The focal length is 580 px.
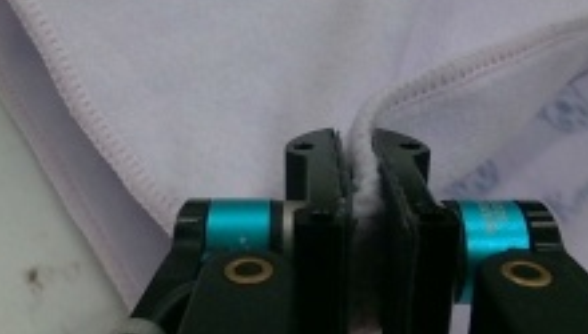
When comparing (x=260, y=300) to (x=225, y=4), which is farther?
(x=225, y=4)

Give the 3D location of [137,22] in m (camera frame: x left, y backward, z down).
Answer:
(0.049, -0.181, -0.045)

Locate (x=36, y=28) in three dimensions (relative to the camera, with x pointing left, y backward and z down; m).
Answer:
(0.072, -0.161, -0.039)

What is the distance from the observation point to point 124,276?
0.134 meters

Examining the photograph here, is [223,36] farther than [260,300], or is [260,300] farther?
[223,36]

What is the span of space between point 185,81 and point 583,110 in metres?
0.141

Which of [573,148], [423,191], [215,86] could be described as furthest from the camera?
[573,148]

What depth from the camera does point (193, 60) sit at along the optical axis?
177 millimetres

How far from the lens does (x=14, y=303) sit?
0.446 feet

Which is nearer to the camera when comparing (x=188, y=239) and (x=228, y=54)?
(x=188, y=239)

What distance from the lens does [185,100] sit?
0.540ft

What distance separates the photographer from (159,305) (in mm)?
72

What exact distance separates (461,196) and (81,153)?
10.9cm

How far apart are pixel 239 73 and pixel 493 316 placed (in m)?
0.125

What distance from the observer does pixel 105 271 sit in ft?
0.457

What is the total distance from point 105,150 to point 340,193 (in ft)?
0.223

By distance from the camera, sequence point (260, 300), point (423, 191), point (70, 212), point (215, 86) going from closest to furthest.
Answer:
point (260, 300) → point (423, 191) → point (70, 212) → point (215, 86)

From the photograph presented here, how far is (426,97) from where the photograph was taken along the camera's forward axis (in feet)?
0.495

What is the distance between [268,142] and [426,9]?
94mm

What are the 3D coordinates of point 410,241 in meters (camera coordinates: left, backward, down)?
(-0.016, -0.079, 0.010)

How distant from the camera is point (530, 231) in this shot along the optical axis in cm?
8.2

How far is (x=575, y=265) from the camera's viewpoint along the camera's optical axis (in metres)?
0.076

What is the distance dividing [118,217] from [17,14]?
2.75 inches
